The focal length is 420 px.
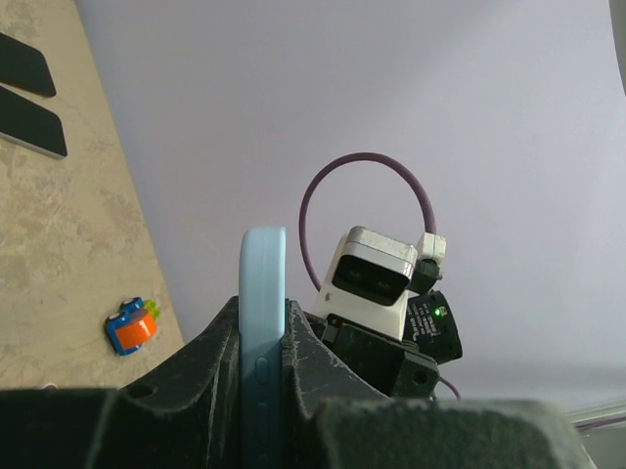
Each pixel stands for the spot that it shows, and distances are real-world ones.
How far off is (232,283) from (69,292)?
0.330 metres

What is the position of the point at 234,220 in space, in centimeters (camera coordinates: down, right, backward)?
(-2.7, -15.3, -80.3)

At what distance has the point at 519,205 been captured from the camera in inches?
30.44

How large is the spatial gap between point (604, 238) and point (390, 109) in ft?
1.450

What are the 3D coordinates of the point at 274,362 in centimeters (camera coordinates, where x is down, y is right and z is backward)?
(3.2, -1.0, -10.3)

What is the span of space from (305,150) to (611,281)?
23.40 inches

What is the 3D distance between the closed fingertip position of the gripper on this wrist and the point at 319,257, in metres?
0.652

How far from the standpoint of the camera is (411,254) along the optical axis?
243 mm

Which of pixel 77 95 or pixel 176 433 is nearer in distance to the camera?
pixel 176 433

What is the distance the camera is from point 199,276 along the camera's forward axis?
32.12 inches

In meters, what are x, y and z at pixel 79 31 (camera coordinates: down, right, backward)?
(-0.370, -0.425, -0.736)

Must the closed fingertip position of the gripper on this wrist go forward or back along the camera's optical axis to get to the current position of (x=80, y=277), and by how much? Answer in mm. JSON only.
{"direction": "forward", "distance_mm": 407}

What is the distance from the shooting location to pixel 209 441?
0.233ft

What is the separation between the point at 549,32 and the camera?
2.469ft

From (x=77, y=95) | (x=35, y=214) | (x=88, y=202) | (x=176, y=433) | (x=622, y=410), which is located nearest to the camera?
(x=176, y=433)

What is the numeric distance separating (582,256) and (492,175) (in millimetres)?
215

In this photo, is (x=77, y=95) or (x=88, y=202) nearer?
(x=88, y=202)

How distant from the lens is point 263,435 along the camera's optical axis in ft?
0.326

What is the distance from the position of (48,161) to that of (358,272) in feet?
1.677

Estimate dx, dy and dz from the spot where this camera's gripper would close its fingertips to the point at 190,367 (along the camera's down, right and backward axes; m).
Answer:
(0.002, -0.008, 0.063)

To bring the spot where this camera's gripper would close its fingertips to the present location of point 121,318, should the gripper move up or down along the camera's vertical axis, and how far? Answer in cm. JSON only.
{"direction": "down", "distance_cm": 9.3}

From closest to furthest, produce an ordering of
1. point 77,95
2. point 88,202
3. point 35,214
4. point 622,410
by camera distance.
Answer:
point 35,214
point 88,202
point 77,95
point 622,410

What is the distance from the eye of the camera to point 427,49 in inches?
30.00

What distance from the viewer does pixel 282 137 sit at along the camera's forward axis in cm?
78.6

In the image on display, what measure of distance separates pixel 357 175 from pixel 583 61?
433 mm

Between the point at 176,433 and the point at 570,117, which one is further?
the point at 570,117

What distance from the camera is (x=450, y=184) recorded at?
30.59 inches
